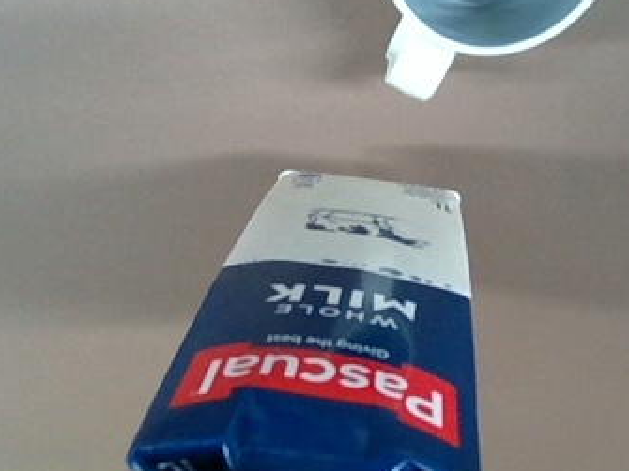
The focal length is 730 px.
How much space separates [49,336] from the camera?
437mm

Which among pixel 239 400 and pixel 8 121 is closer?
pixel 239 400

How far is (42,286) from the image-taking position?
423mm

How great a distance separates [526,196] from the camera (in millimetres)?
371

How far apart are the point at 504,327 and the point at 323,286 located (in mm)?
257

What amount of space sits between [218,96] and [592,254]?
0.211 m

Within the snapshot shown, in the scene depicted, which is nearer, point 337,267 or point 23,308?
point 337,267

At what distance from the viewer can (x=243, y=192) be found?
38.7 centimetres

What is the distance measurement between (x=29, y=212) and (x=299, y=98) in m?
0.164

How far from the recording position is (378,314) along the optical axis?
0.161 meters

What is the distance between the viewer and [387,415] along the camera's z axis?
130 millimetres

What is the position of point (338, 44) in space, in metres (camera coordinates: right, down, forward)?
(0.012, -0.092, 0.351)

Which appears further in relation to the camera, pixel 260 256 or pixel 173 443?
pixel 260 256

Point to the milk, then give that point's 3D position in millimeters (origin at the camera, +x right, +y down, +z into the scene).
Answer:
(322, 359), at (2, 25, 144)

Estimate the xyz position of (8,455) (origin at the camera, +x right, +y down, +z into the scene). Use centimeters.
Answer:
(-19.8, 14.3, 47.7)

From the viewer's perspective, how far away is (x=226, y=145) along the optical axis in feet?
1.240

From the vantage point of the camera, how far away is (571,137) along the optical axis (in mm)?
356

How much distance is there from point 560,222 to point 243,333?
264mm
